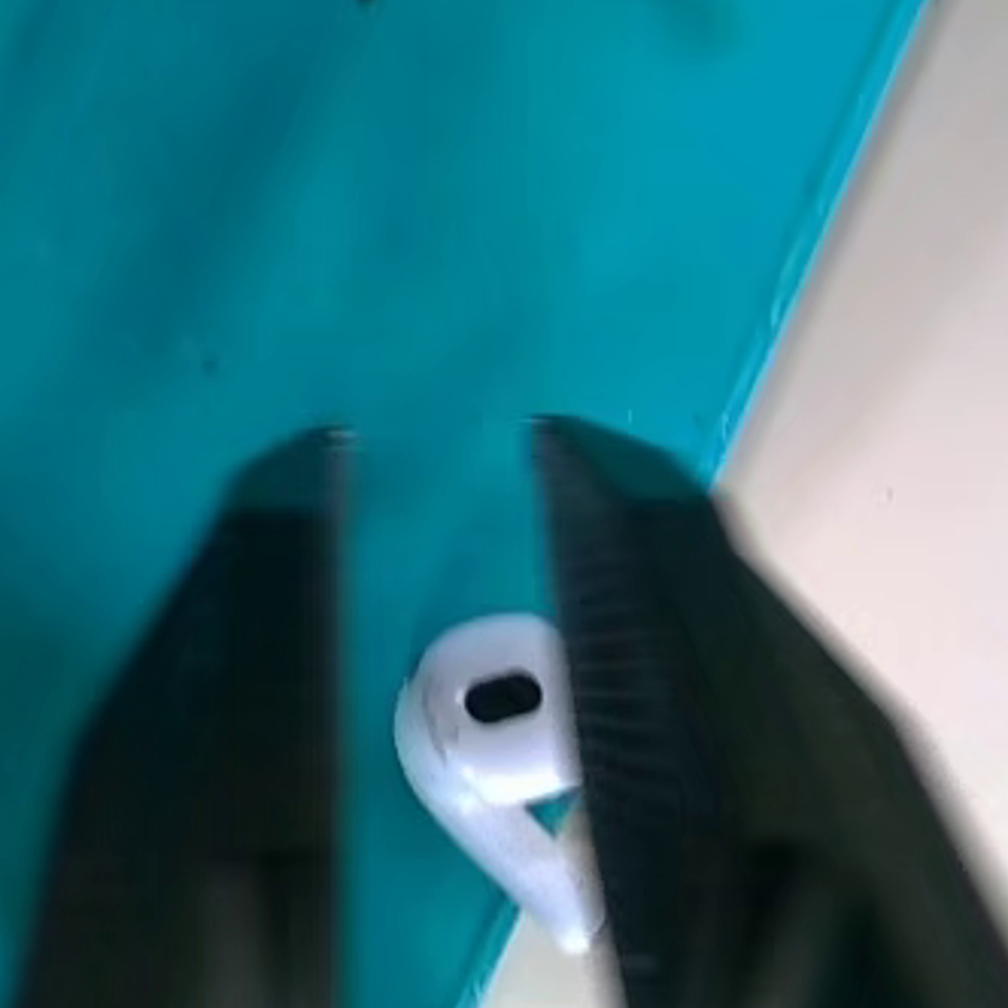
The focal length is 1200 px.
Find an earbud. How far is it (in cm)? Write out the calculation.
Pixel: (484, 724)
Endpoints: (469, 623), (507, 894)
Size in the image = sqrt((507 - 469)**2 + (894 - 623)**2) = 274 px
Real size ~ 2.6 cm
Depth = focal length * real size / size in the image = 1200 * 2.6 / 274 = 11.4 cm
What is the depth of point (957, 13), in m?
0.133
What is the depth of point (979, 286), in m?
0.137
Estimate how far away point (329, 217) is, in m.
0.121
